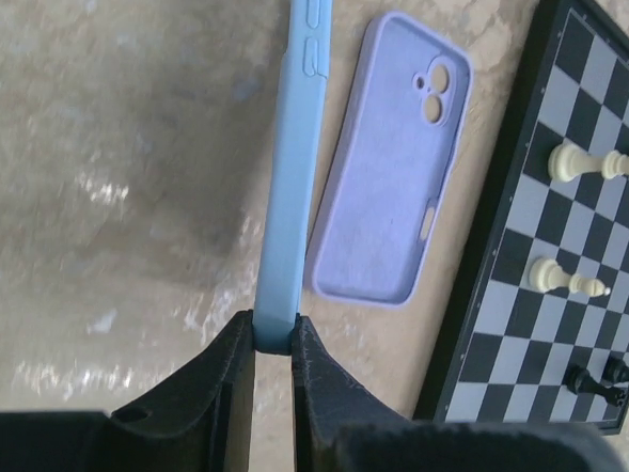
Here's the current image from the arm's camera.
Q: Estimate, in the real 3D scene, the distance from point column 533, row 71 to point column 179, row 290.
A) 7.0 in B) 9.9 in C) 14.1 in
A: B
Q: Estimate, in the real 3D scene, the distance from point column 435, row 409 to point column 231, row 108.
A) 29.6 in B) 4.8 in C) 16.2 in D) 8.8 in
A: D
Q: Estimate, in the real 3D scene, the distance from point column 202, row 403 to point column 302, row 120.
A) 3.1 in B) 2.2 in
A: A
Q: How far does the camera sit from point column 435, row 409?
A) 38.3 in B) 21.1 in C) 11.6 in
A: C
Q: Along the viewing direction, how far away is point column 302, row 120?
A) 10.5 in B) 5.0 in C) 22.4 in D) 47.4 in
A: B
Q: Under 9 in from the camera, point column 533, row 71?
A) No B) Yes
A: A
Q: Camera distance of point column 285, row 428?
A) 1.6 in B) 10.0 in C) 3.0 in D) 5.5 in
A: B
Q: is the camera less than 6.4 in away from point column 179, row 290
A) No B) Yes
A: A
